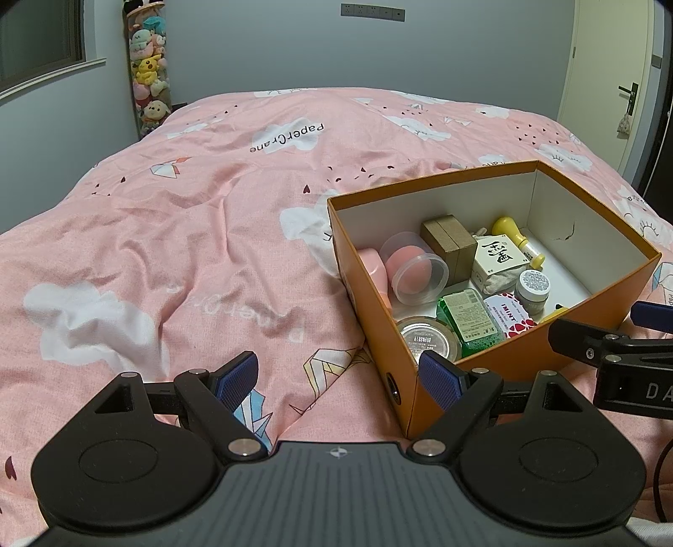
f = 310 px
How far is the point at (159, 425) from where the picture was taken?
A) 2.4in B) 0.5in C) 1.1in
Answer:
A) 2.4in
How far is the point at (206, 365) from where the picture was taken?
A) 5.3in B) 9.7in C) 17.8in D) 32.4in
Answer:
B) 9.7in
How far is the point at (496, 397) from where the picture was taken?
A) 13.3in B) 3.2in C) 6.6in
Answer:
B) 3.2in
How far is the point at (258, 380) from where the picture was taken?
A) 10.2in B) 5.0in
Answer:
A) 10.2in
